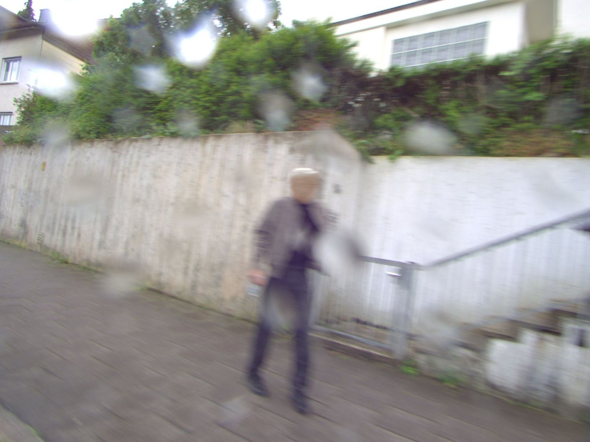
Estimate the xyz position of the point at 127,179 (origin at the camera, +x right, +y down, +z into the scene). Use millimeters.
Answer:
(-3287, -773, 7293)

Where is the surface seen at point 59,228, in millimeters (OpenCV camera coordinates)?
(-5458, 173, 8601)

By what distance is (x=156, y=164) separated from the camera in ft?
22.3

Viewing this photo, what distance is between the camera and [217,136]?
19.9 feet

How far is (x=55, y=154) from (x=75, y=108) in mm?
1700

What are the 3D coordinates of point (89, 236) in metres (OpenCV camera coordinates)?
(-4.34, 0.32, 7.81)

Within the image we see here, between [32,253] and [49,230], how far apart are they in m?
0.71

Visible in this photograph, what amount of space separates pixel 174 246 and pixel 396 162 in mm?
3913

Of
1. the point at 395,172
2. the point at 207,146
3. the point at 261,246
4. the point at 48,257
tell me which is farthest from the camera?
the point at 48,257

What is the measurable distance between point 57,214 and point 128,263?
3066mm

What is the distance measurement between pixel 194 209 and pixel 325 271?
3.78 m

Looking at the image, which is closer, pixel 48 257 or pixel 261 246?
pixel 261 246

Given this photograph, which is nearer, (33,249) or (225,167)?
(225,167)

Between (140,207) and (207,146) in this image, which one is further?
(140,207)

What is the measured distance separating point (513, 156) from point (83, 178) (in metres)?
8.36

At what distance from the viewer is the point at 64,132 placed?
8.82 m

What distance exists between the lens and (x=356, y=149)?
18.3 ft

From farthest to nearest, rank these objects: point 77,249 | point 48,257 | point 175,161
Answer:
point 48,257 → point 77,249 → point 175,161

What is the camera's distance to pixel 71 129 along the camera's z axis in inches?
341

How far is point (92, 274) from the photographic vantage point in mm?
7201

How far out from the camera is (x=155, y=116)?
7829mm

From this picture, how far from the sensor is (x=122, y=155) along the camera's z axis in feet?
24.6

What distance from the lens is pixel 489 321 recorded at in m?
4.38
